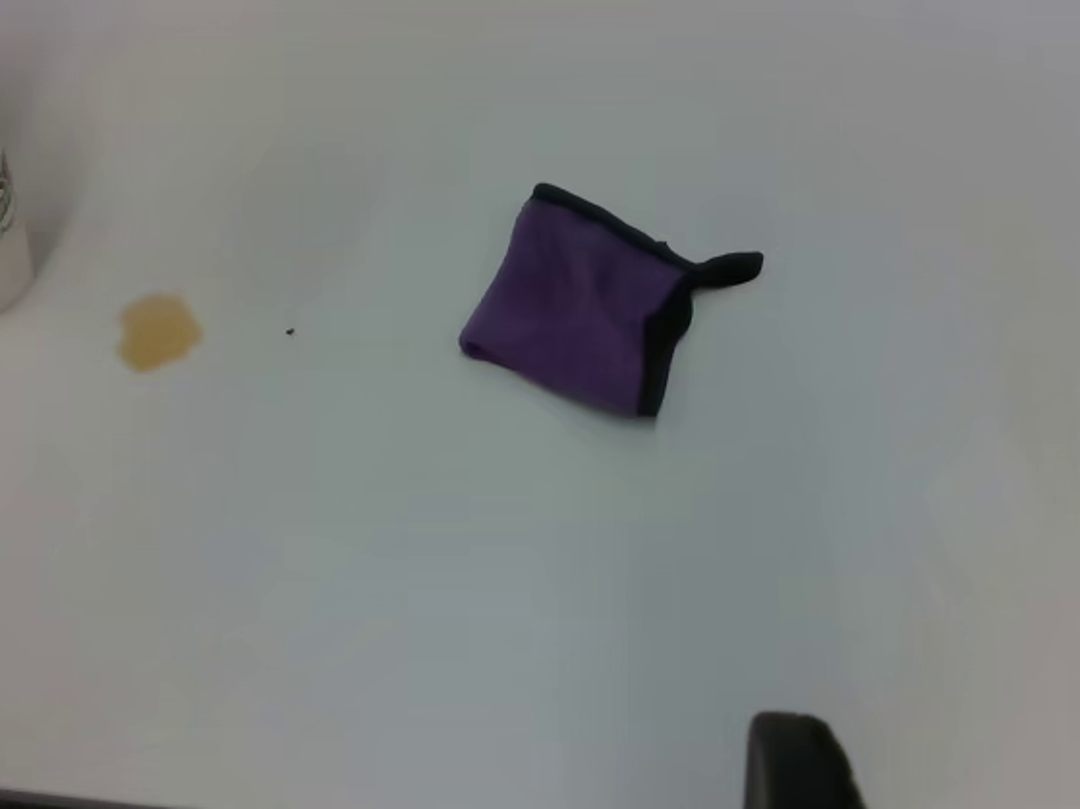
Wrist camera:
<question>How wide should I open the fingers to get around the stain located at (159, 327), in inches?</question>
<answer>1.6 inches</answer>
